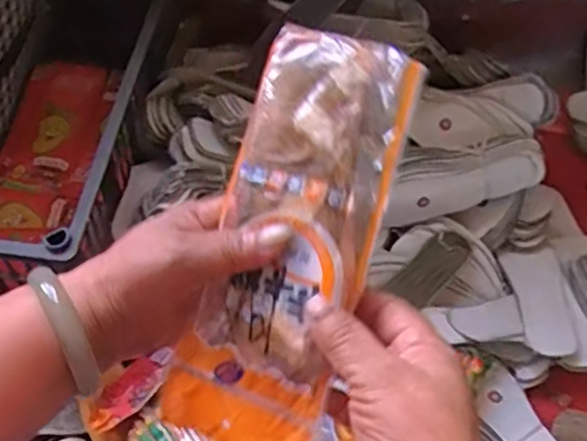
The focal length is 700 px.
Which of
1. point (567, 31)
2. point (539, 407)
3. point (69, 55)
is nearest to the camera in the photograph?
point (539, 407)

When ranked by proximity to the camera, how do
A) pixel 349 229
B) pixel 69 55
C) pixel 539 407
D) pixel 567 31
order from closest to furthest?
pixel 349 229 < pixel 539 407 < pixel 69 55 < pixel 567 31

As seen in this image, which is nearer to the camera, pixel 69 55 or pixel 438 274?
pixel 438 274

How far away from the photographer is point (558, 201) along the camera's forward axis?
3.184 ft

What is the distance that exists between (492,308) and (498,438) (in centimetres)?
15.2

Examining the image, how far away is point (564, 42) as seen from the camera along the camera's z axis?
1.198 m

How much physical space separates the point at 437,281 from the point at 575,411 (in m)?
0.213

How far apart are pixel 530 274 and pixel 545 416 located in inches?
7.13

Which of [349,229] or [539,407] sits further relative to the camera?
[539,407]

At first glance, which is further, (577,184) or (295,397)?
(577,184)

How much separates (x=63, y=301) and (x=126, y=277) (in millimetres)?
43

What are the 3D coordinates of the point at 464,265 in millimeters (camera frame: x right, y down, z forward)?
(209, 56, 892)

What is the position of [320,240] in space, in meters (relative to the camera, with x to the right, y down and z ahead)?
(0.013, 0.010, 0.348)

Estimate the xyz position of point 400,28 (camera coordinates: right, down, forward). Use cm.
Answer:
(14.4, -26.2, 98.0)

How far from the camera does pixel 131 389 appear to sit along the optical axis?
0.762 meters

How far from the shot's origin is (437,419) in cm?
28.6

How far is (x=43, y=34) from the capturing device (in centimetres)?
95.5

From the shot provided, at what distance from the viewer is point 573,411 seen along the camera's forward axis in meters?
0.855

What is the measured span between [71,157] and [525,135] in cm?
61.2

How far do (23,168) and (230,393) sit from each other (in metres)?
0.695

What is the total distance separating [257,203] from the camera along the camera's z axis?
356 millimetres

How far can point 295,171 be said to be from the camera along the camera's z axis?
1.155 ft

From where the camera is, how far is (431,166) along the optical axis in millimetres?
890
